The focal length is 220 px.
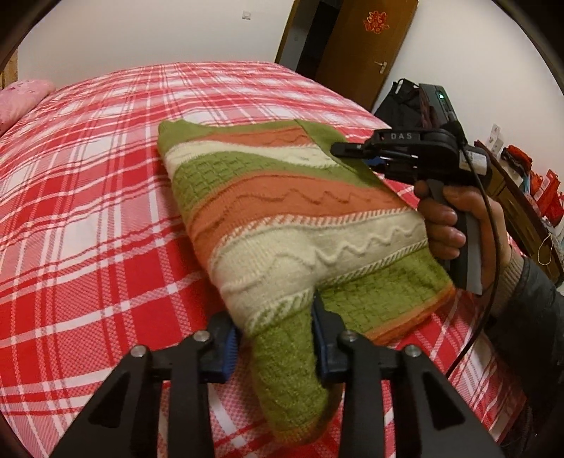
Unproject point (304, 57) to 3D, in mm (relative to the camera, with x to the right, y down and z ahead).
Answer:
(510, -3229, 2771)

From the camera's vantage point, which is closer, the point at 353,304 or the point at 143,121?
the point at 353,304

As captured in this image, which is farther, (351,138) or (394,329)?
(351,138)

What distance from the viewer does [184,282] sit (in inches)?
5.43

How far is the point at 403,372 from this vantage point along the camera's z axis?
0.058 meters

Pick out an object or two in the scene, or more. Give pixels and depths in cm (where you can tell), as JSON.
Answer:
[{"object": "dark bag", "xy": [402, 102], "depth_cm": 146.4}, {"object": "wooden door", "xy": [366, 45]}, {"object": "knitted sweater", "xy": [299, 218]}, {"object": "cluttered dresser", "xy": [528, 197]}, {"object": "red plaid bed", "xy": [87, 211]}, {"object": "pink pillow", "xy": [20, 98]}]

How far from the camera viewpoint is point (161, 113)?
28.5 cm

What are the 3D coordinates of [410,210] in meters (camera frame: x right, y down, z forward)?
(0.116, -0.026, 0.159)

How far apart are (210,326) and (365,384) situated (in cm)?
6.8

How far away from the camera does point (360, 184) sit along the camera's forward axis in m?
0.190

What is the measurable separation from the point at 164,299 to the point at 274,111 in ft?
1.206

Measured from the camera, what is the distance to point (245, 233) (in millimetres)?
104

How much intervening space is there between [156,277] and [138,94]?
0.480m

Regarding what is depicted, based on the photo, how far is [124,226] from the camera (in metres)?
0.150

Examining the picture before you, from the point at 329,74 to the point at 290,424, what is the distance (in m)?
2.936

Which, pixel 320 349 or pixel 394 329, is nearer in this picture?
pixel 320 349

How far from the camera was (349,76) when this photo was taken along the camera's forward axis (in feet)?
5.917

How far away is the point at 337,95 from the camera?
0.692 metres
